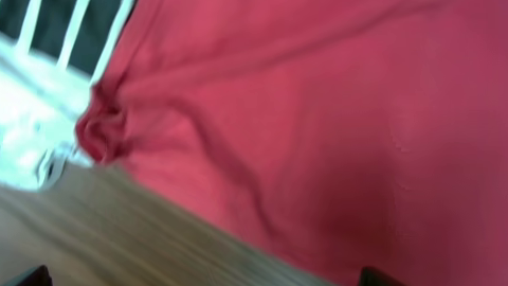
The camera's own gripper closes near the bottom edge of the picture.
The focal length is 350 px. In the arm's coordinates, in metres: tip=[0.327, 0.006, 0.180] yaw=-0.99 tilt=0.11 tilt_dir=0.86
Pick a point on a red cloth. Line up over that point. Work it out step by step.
Red cloth: pixel (318, 102)
Going straight down, the gripper lands at: (213, 121)
Offset right in the image ≈ 0.082 m
Offset up in the image ≈ 0.017 m
Image right, in the arm's axes = (cos(yaw), sin(yaw)) = (cos(-0.99), sin(-0.99)) = (0.549, -0.836)
Image up, in the arm's axes = (-sin(yaw), cos(yaw)) = (0.836, 0.549)
Move = offset right · image right + offset up · image up = 0.082 · (0.549, -0.836) + 0.017 · (0.836, 0.549) = (0.059, -0.059) m
Goal = tip + move = (0.327, 0.006) + (0.059, -0.059) = (0.386, -0.053) m
Distance to move = √(0.059² + (-0.059)²) = 0.083 m
Already lined up (within 0.02 m)? 0.083 ≥ 0.02, so no
